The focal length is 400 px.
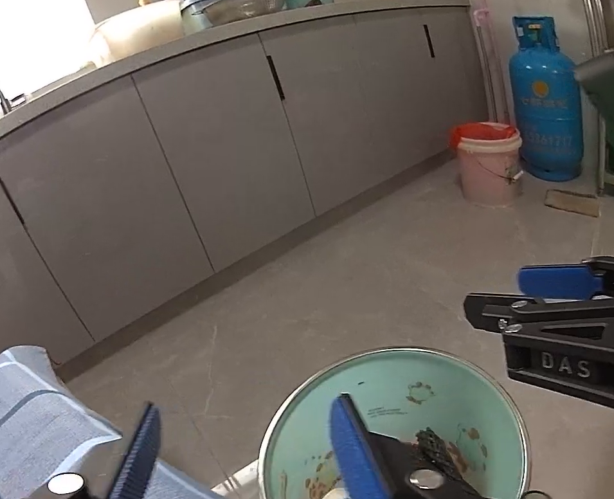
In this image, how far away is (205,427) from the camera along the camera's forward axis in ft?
2.623

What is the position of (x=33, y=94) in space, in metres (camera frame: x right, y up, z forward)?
(-0.990, 0.639, 1.166)

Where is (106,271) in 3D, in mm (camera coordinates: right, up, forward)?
(-551, -49, 1001)

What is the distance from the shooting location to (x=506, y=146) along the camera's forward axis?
3.948 ft

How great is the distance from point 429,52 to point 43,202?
1.555m

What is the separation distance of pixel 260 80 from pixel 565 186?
1246mm

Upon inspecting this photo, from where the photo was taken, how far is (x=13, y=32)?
3.417 feet

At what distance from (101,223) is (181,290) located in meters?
0.329

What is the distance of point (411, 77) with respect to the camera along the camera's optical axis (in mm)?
1487

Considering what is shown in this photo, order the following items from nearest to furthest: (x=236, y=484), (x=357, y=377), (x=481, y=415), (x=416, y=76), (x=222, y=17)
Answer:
(x=481, y=415) → (x=357, y=377) → (x=236, y=484) → (x=222, y=17) → (x=416, y=76)

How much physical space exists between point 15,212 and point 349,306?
0.919 metres

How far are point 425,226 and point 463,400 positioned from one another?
105.3 cm

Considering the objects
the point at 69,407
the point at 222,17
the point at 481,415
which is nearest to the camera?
the point at 69,407

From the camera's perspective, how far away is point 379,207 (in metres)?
1.518

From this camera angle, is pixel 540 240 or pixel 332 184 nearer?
pixel 540 240

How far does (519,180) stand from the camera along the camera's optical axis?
1.331m

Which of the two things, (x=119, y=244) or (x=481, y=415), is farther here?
(x=119, y=244)

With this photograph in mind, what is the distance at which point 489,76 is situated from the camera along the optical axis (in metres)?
1.680

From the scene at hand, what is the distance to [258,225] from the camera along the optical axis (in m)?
1.259

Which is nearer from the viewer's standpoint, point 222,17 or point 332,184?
point 222,17

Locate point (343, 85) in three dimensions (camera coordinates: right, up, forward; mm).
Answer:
(142, 573, 1306)

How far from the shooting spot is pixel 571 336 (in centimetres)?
10.1

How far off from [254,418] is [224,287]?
1.769ft
